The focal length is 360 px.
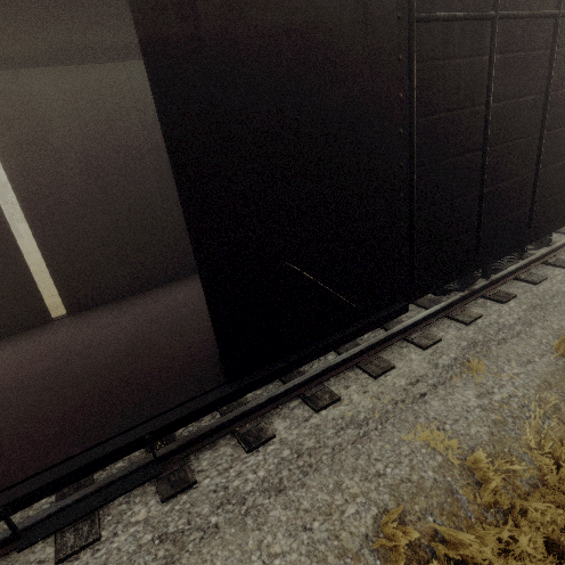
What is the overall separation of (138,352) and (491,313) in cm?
571

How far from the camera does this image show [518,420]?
4.48m

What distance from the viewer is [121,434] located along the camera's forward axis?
3153mm

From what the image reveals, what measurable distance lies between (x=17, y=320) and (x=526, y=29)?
7.84 metres

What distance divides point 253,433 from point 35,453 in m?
2.32

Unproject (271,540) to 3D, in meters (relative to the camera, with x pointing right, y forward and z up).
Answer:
(-0.11, 3.49, -2.52)

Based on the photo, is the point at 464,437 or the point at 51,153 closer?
the point at 464,437

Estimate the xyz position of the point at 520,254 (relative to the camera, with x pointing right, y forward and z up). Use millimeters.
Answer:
(4555, 7095, 525)

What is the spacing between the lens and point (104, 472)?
4360mm

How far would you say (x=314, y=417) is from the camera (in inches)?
185

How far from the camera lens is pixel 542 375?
5.05 meters

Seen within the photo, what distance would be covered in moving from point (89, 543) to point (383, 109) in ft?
17.0

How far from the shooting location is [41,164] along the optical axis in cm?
505

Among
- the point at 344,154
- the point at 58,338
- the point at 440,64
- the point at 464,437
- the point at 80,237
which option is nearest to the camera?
the point at 344,154

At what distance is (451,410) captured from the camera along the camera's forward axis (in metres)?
4.67

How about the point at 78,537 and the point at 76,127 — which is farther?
the point at 76,127

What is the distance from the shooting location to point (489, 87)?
439 centimetres

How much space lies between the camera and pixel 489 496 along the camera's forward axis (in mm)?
3687

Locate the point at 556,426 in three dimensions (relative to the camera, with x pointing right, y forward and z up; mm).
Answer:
(3336, 4462, -1764)

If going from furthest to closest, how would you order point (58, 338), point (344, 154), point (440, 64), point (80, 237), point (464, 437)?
point (80, 237) > point (58, 338) > point (464, 437) > point (440, 64) > point (344, 154)

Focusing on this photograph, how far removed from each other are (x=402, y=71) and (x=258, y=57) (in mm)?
1639

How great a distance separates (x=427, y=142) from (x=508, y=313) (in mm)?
3758

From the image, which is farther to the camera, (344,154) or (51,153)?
(51,153)
